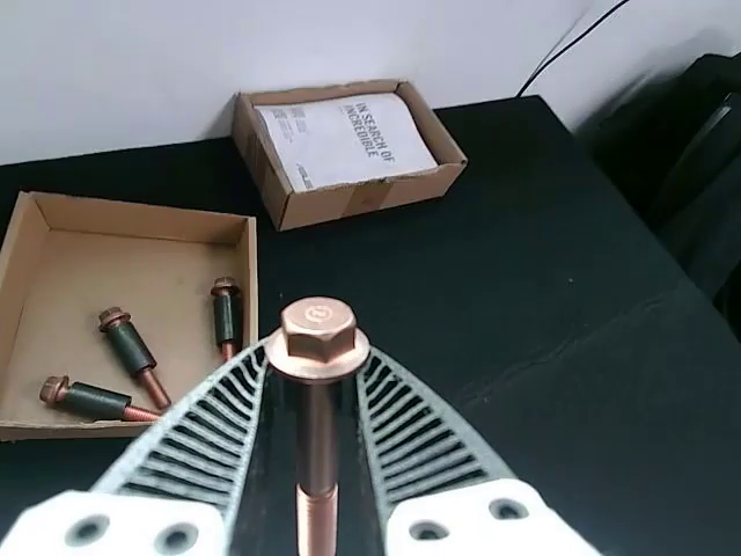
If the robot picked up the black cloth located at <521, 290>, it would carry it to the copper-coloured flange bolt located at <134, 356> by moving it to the left in the frame.
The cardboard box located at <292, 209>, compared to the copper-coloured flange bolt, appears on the right side in the image.
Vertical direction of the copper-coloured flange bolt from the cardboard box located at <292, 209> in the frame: down
